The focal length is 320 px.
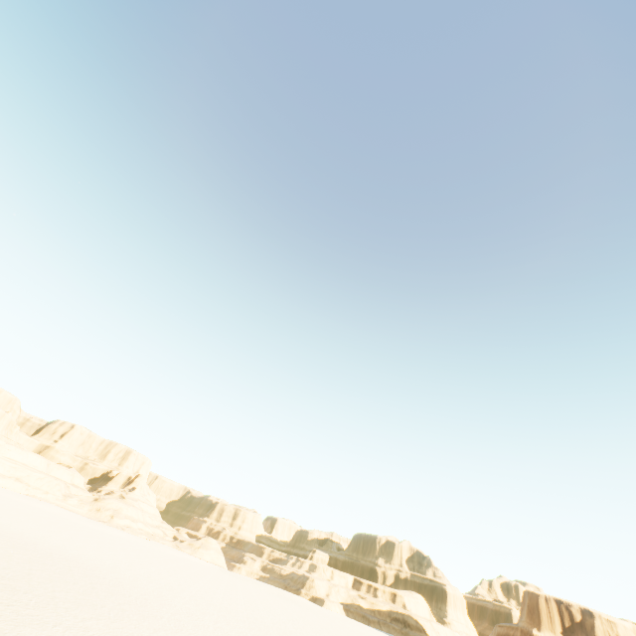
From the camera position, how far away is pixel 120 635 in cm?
1298

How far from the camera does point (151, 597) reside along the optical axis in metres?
21.6

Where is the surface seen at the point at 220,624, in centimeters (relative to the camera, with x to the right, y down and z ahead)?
(-659, 2065, 2142)

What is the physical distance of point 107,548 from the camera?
38.6 m

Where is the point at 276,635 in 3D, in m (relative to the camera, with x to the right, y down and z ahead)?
(-3.24, 24.96, 25.00)

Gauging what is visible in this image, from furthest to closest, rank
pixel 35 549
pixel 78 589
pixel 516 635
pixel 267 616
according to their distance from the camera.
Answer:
pixel 516 635 > pixel 267 616 > pixel 35 549 > pixel 78 589

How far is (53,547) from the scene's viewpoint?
2614 cm

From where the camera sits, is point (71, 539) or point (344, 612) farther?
point (344, 612)

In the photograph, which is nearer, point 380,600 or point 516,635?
point 516,635

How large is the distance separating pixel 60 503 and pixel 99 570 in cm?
7242

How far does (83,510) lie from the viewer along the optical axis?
77.9 meters

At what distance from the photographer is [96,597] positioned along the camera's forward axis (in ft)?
55.3

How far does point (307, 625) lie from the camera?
37.7m

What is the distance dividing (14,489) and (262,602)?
213ft

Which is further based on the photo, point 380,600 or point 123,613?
point 380,600

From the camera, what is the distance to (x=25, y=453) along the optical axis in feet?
257

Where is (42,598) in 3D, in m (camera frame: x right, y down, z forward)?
(-11.90, 12.11, 13.72)

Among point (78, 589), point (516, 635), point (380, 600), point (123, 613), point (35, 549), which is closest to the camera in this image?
point (123, 613)

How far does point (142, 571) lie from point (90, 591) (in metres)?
17.0

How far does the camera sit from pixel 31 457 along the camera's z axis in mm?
79438

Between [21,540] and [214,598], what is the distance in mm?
17773

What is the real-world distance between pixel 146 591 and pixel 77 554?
9278 millimetres

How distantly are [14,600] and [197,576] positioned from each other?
40971 mm
